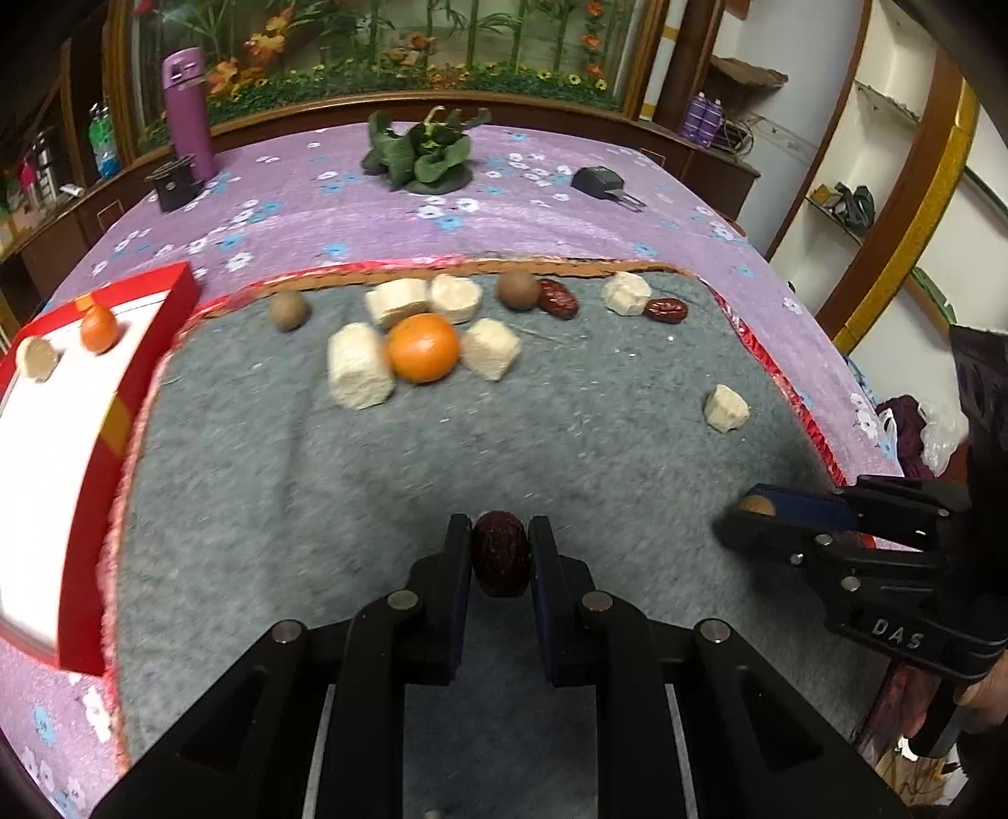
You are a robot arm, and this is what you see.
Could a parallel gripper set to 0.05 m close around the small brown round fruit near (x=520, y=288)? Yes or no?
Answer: yes
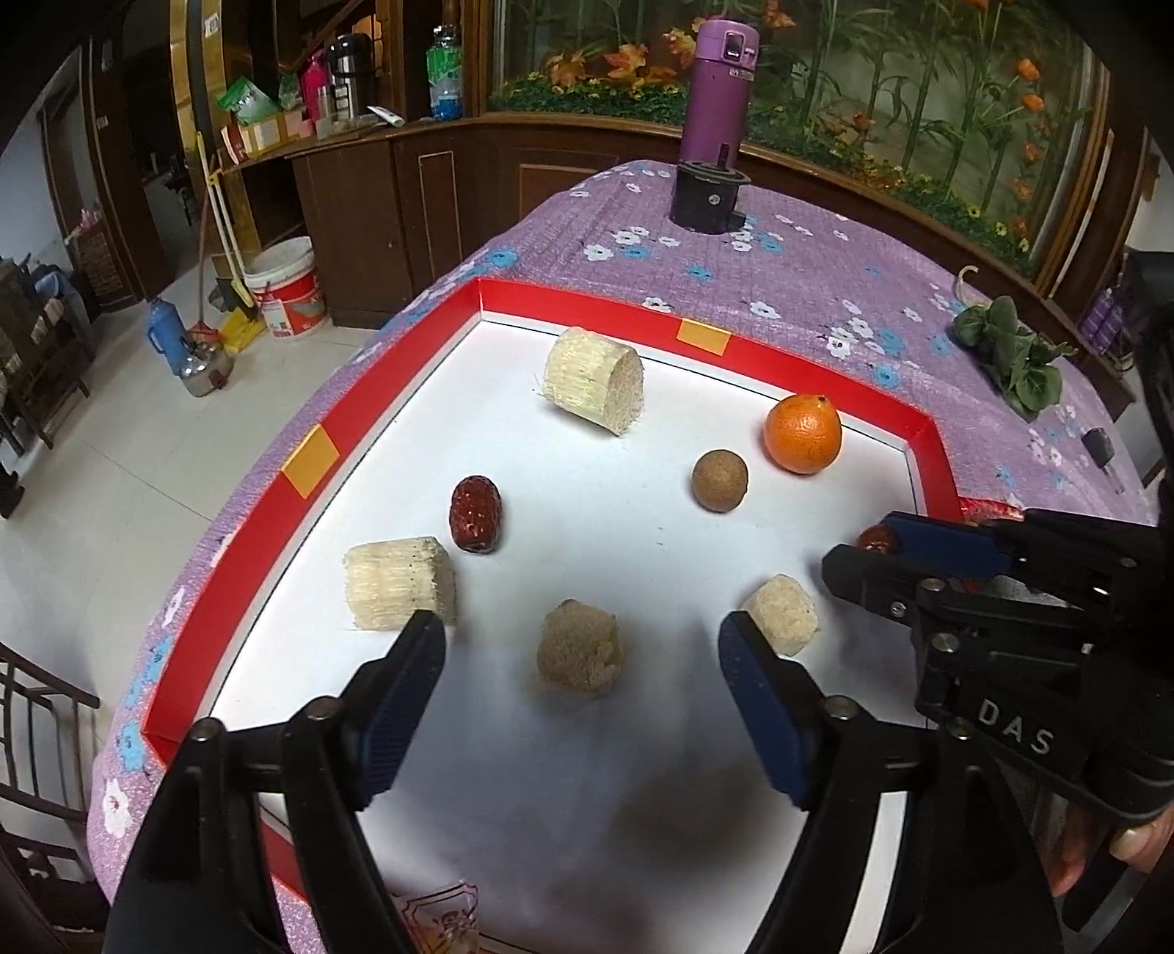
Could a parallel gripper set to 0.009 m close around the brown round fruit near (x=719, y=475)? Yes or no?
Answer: no
